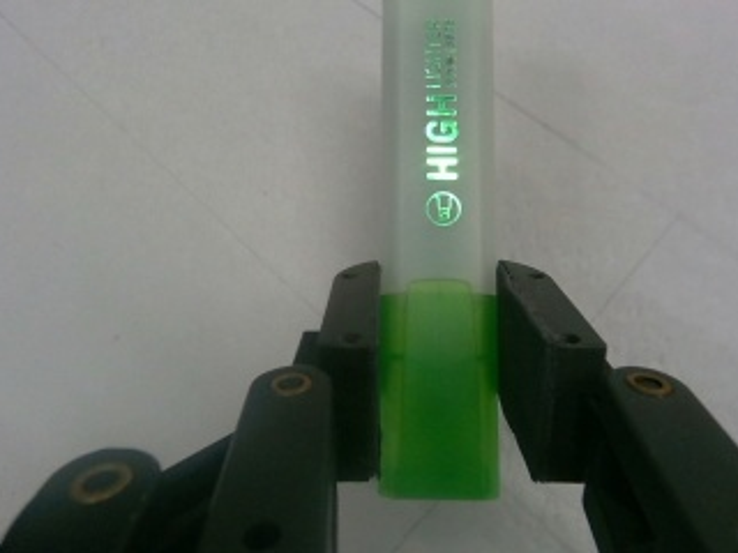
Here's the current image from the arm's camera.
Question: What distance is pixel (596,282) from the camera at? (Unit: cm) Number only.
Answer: 14.1

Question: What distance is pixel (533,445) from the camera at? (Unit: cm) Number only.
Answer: 7.6

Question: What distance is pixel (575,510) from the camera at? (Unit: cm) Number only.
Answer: 12.5

